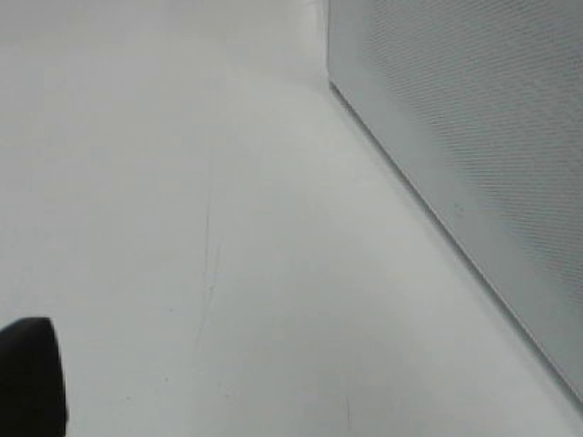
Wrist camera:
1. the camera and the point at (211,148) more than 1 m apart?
No.
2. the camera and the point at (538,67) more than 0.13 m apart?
Yes.
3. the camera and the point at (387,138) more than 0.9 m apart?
No.
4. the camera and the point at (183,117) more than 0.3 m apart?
Yes.
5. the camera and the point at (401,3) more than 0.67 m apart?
No.
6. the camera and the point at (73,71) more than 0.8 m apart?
No.
